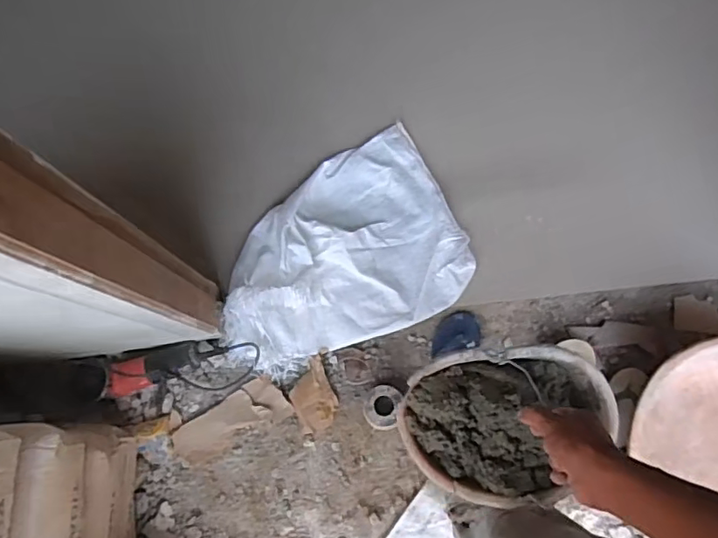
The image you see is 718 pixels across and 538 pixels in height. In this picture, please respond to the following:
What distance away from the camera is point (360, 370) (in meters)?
1.25

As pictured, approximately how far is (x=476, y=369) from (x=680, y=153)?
151.2cm

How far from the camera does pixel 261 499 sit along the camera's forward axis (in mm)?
1179

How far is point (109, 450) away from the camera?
1.01 metres

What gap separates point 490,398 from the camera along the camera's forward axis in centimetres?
81.1

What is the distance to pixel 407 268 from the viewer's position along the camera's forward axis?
122.7 cm

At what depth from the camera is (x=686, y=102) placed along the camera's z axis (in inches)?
73.80

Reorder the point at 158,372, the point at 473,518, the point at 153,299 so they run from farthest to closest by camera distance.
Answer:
the point at 158,372, the point at 473,518, the point at 153,299

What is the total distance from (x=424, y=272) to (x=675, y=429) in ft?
1.99

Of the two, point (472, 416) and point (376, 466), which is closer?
point (472, 416)

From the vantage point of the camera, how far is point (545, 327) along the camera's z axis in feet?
4.17

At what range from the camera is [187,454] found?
1191 mm

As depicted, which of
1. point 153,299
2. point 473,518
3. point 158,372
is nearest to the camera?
point 153,299

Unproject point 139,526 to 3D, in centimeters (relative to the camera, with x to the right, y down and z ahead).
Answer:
(-45.6, 53.4, 117.7)

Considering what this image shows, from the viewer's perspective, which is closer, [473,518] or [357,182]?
[473,518]

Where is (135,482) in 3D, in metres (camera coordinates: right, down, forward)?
(-0.451, 0.431, 1.144)

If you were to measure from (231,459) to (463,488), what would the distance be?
0.56m

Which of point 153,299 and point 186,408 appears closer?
point 153,299

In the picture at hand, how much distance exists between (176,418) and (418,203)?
0.69 meters

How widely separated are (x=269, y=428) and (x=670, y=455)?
825 mm

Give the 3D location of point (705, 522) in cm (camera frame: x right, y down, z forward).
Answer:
(25.5, 18.7, 42.8)

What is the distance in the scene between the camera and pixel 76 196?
58.1cm

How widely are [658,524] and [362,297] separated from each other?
810mm
